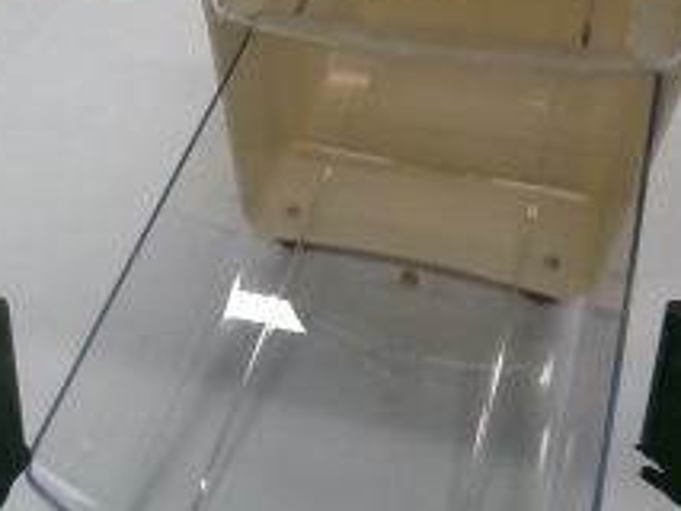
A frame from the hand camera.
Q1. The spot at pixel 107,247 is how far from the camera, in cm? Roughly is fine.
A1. 28

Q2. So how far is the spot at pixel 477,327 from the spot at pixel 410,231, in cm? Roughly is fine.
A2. 5

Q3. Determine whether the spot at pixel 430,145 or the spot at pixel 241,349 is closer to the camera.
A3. spot at pixel 241,349

